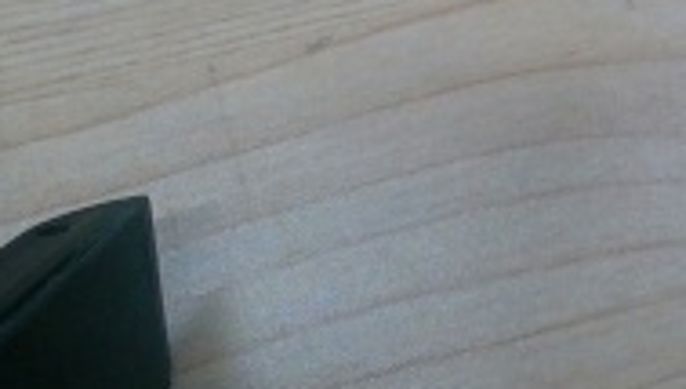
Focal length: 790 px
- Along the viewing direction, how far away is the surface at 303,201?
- 11.1 cm
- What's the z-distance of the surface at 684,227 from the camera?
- 10.1 cm
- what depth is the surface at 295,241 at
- 10.9 cm
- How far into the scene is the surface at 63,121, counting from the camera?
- 12.2 cm
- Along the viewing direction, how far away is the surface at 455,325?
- 10.0 cm
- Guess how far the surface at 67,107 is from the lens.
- 12.3 cm
